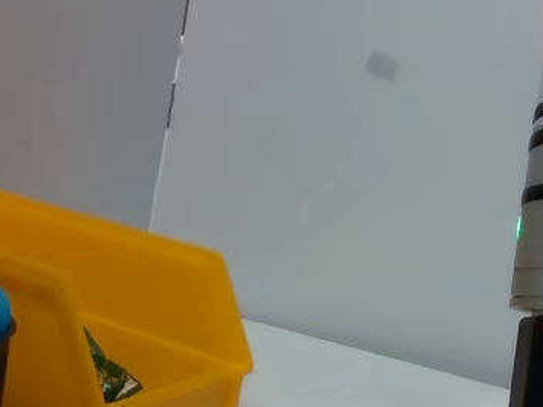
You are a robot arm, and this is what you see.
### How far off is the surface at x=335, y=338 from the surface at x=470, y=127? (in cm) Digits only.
23.3

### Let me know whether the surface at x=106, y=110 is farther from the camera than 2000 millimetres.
No.

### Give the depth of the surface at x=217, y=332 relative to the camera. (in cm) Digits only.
54.1

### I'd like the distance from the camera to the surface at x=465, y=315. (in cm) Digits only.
84.3

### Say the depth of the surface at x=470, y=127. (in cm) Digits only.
83.7

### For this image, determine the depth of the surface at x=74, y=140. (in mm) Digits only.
766

